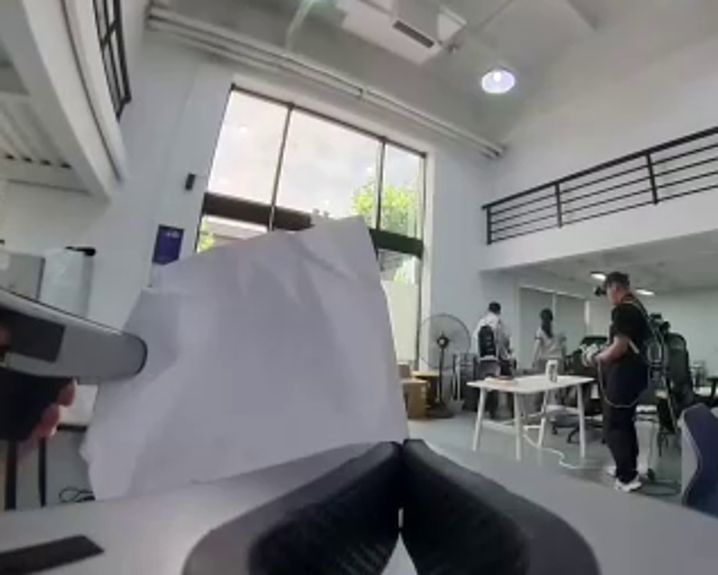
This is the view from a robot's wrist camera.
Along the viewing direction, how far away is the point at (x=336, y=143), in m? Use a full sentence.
The z-distance from the camera to the point at (x=336, y=143) is 5.433 m.

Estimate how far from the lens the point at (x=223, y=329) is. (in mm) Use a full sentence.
The camera sees the point at (x=223, y=329) at a depth of 193 mm.

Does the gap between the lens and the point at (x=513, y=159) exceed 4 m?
yes

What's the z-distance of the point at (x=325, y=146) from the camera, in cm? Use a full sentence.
The distance from the camera to the point at (x=325, y=146) is 533.8 cm.

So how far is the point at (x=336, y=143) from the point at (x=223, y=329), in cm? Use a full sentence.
Going straight from the point at (x=336, y=143) to the point at (x=223, y=329) covers 577.5 cm.

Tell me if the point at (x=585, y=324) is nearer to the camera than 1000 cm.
yes

